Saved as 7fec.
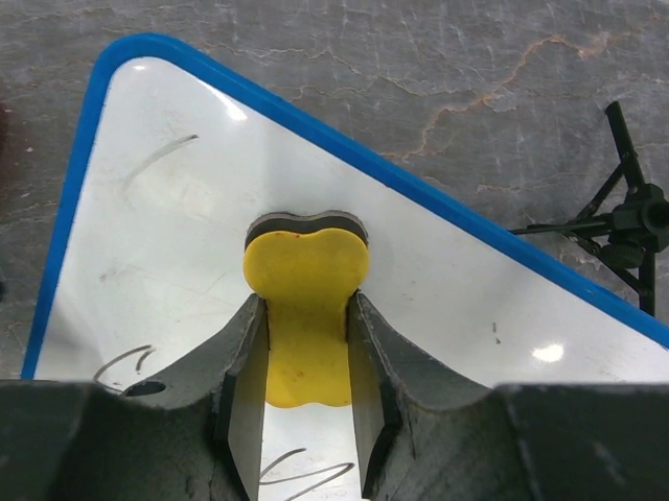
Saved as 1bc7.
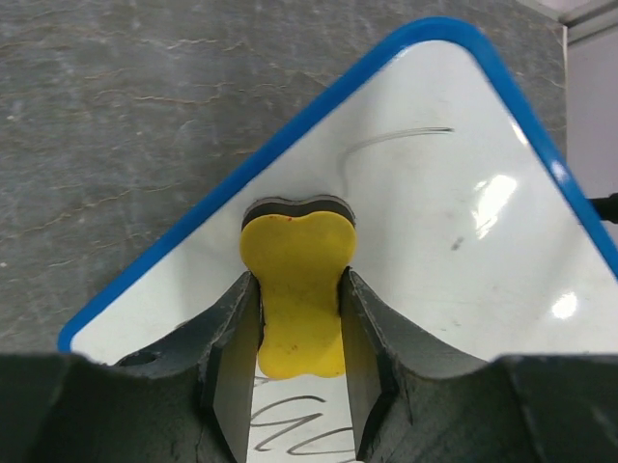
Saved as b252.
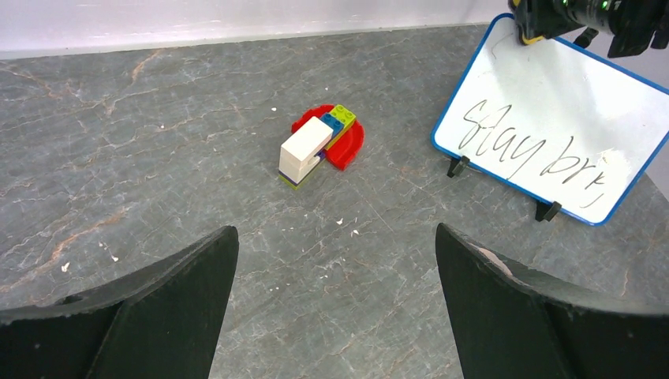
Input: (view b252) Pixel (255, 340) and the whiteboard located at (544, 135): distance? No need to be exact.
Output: ~19 inches.
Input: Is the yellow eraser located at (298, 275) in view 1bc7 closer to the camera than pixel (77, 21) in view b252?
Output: Yes.
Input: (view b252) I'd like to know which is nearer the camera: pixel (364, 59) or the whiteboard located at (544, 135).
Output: The whiteboard located at (544, 135).
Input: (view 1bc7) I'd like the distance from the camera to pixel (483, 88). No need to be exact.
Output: ~5 inches.
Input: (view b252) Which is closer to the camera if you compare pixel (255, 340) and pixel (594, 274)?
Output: Pixel (255, 340).
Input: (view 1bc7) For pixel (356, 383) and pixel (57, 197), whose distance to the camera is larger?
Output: Pixel (57, 197).
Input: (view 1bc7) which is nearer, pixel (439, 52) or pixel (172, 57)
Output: Pixel (439, 52).
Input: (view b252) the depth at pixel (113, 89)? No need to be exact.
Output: ~19 inches.
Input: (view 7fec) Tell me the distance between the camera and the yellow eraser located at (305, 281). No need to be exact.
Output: ~5 inches.
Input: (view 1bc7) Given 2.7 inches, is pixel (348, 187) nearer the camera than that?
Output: No.
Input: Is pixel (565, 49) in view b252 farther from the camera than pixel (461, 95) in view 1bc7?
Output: Yes.
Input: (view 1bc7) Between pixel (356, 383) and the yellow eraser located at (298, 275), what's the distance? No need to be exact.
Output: ~2 inches.
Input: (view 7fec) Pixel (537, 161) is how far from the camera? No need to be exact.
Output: ~13 inches.
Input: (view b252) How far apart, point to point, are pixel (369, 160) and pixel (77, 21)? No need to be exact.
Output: ~18 inches.
